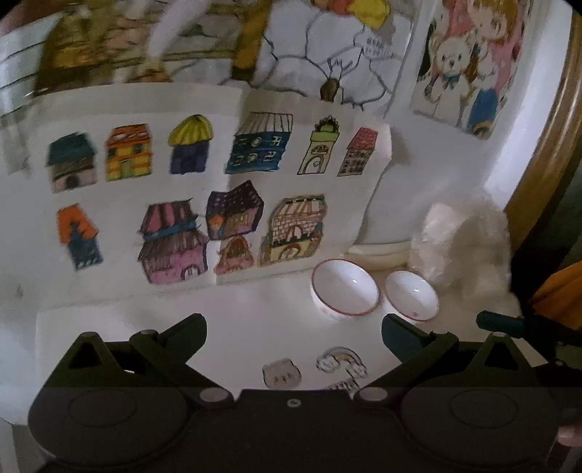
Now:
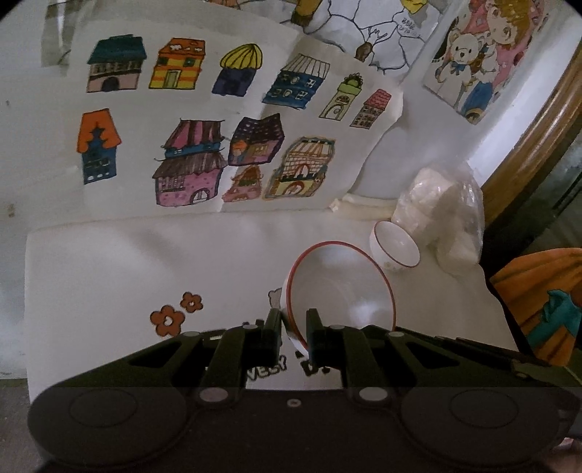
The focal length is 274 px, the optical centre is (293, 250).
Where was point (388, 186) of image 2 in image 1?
[400, 228]
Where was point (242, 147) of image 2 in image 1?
[219, 222]
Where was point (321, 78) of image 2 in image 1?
[287, 133]
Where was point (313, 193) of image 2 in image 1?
[313, 252]
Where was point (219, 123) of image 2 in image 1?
[188, 202]
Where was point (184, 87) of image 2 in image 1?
[141, 174]
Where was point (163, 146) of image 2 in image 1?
[139, 231]
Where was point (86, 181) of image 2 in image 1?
[77, 268]
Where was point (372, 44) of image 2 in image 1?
[337, 79]
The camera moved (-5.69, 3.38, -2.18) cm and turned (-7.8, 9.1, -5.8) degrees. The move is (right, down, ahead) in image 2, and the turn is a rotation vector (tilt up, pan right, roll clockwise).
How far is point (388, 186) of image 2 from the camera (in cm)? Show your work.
In image 1: (400, 228)
Lens distortion: too large to triangulate
Depth ~ 45.6 cm
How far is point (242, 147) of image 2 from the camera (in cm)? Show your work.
In image 1: (219, 222)
Lens distortion: too large to triangulate
Depth ~ 26.8 cm
